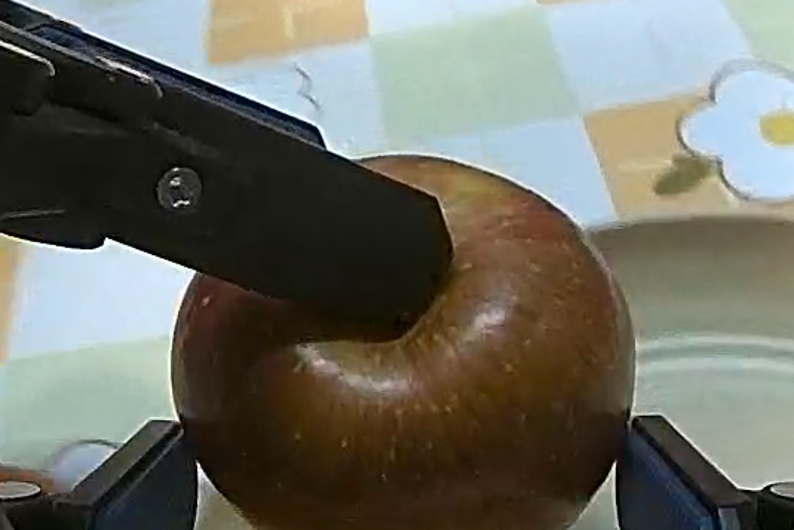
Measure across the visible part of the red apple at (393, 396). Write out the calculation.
Actual size ≈ 5.4 cm
Edges: (233, 505), (600, 258)
Size in the image = √((600 - 233)² + (505 - 258)²) = 442 px
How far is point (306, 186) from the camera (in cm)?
12.2
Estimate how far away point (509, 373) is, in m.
0.123
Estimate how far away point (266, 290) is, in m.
0.124
